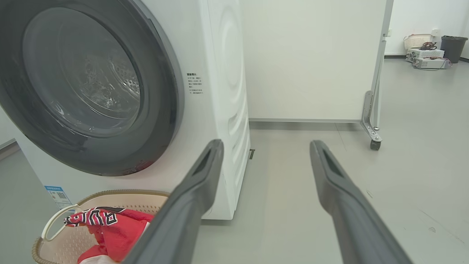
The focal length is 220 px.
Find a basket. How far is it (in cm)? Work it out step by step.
Pixel: (415, 40)
Opposite edges: (404, 43), (430, 38)
Size in pixels = √((430 − 404)² + (43 − 38)²) = 26 px
True size ≈ 27.0 cm
Depth = focal length × true size ÷ size in pixels = 220 × 27.0 ÷ 26 = 228.5 cm
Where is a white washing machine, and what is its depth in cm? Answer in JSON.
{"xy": [106, 50], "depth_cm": 45.1}
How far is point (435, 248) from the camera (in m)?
0.532
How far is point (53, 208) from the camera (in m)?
0.733
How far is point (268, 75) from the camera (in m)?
1.007
